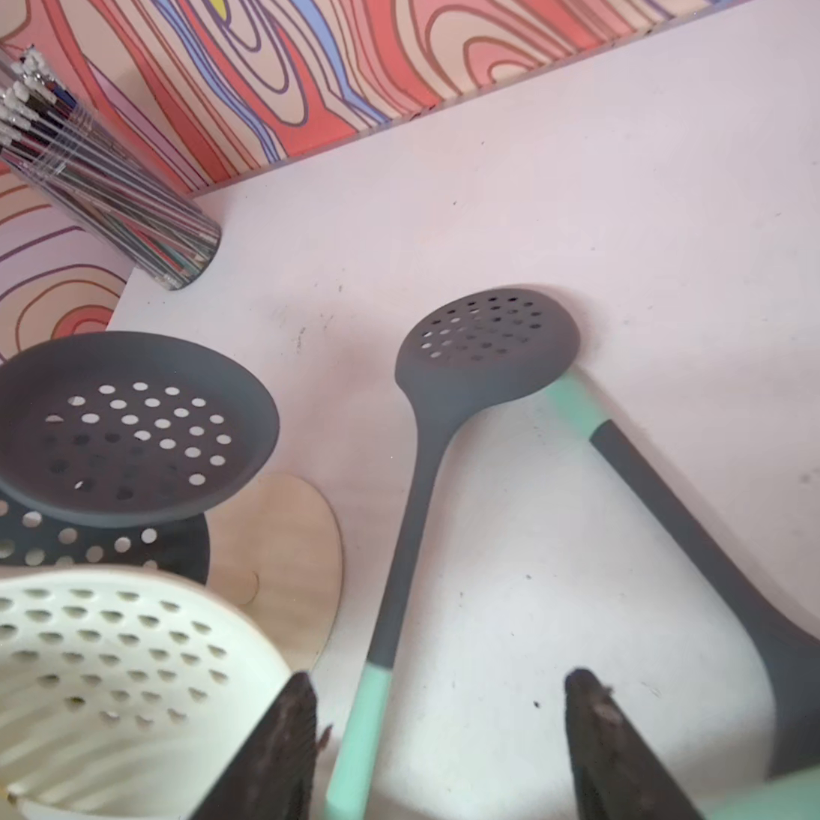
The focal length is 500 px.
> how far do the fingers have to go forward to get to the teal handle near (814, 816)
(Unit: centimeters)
2.2 centimeters.
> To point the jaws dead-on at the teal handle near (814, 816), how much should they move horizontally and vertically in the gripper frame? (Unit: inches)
Right by 4.4 inches and down by 3.1 inches.
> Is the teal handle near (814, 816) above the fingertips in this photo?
No.
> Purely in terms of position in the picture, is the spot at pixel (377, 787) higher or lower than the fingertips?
Lower.
